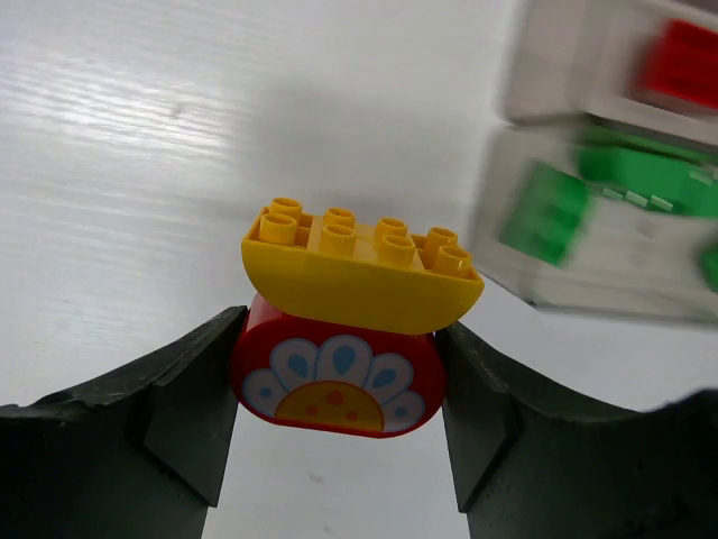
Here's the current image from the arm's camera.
Question: The point at [25, 231] — depth in cm?
Answer: About 19.0 cm from the camera.

Question: The point at [383, 403] — depth in cm?
Answer: About 12.8 cm from the camera.

Question: The point at [200, 72] — depth in cm?
Answer: About 18.5 cm from the camera.

